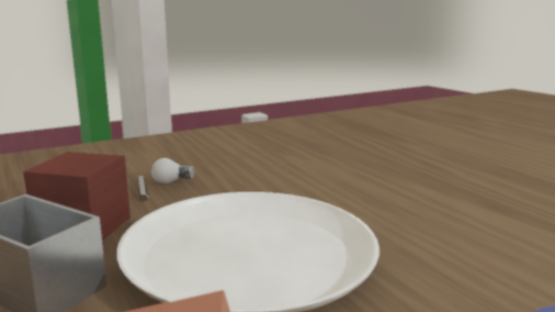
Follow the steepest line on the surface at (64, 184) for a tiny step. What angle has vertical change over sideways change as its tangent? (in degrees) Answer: 90 deg
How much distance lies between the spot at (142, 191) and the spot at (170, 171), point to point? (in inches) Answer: 1.4 inches
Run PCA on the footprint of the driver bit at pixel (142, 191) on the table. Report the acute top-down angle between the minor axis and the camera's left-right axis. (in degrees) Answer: 18 deg
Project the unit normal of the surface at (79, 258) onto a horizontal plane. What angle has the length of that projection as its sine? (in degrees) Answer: 90 deg
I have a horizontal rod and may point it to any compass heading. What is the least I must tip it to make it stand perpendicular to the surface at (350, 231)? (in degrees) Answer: 49 deg
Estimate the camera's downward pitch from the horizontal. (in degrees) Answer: 17 deg
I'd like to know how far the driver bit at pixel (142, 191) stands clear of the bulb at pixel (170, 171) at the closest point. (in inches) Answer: 0.3 inches
